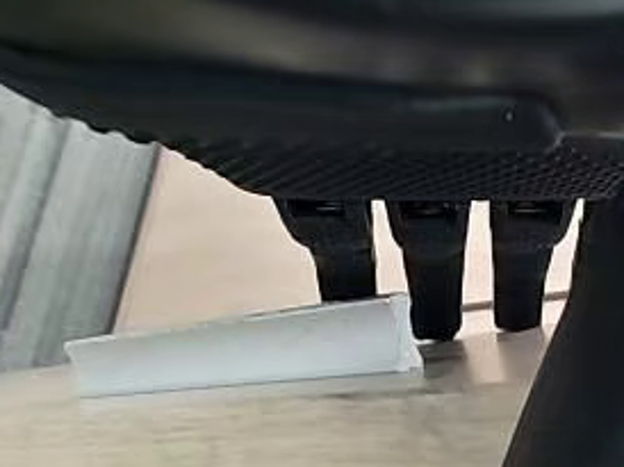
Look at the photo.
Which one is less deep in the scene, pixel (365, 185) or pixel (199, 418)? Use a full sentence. In the depth comparison of pixel (365, 185) and pixel (199, 418), the closer one is pixel (365, 185).
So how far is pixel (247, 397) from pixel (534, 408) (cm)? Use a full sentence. Measured point to point, pixel (247, 397) and pixel (534, 408) are 7.4 cm apart.
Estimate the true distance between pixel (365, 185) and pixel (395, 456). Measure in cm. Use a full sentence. The distance from pixel (365, 185) to pixel (395, 456) is 4.8 cm.
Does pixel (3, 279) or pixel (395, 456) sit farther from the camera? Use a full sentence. Of the pair pixel (3, 279) and pixel (395, 456), the one farther out is pixel (3, 279).
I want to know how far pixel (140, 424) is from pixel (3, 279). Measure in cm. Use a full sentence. The Euclidean distance from pixel (140, 424) to pixel (3, 279) measures 71.4 cm.
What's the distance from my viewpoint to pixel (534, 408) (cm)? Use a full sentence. The depth of pixel (534, 408) is 6.8 cm.
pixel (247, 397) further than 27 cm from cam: No.
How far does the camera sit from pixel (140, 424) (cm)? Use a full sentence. The camera's distance to pixel (140, 424) comes out to 15.0 cm.
